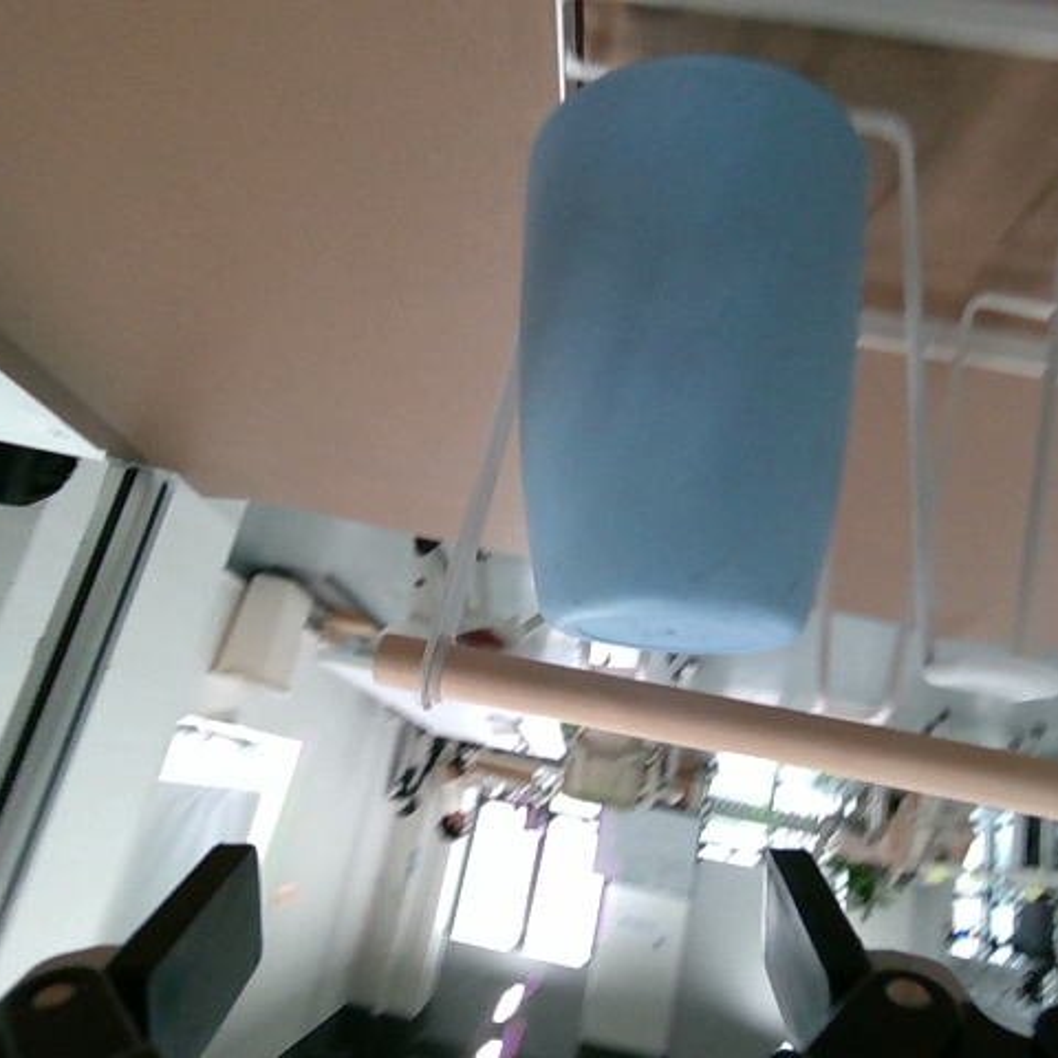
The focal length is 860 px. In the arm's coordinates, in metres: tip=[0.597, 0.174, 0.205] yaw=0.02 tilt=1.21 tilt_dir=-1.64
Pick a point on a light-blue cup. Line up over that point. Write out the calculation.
Light-blue cup: pixel (686, 355)
Going straight down, the gripper lands at: (570, 608)
Offset right in the picture ~ 0.012 m
Offset up in the picture ~ 0.025 m
Picture right, in the arm's axes = (cos(yaw), sin(yaw)) = (cos(0.02), sin(0.02)) = (1.000, 0.020)
Picture up, in the arm's axes = (-sin(yaw), cos(yaw)) = (-0.020, 1.000)
Move = offset right * picture right + offset up * picture up = 0.012 * (1.000, 0.020) + 0.025 * (-0.020, 1.000) = (0.011, 0.025) m
Goal = tip + move = (0.597, 0.174) + (0.011, 0.025) = (0.608, 0.199) m
Distance to move = sqrt(0.011**2 + 0.025**2) = 0.027 m
Lined up to begin with (within 0.02 m)? 0.027 >= 0.02, so no
